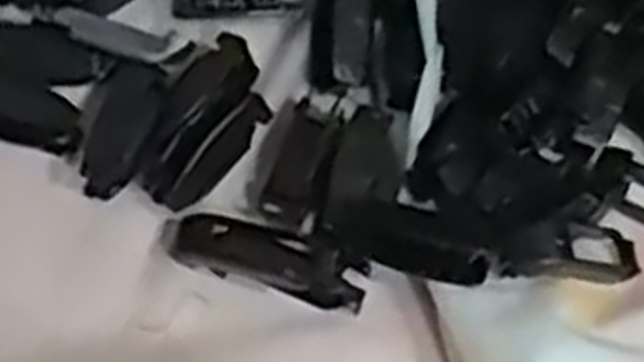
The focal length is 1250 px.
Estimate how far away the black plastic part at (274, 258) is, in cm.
41.6
